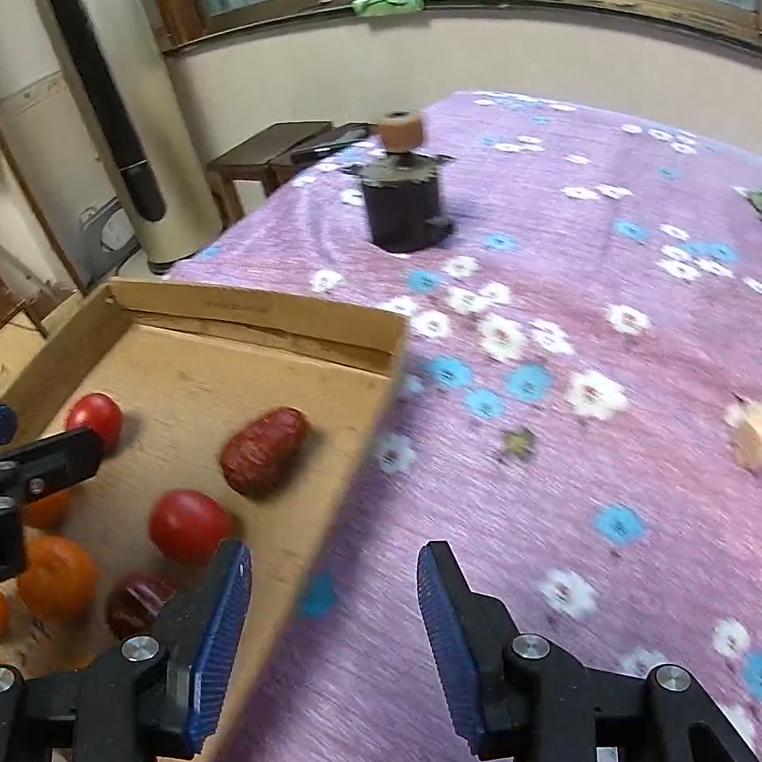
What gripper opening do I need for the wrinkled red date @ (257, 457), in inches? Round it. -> 1
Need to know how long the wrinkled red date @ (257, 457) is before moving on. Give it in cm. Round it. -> 4
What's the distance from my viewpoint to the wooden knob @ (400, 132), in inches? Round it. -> 11
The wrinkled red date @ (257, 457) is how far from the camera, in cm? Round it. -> 21
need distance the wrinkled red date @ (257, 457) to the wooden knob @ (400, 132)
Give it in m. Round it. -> 0.22
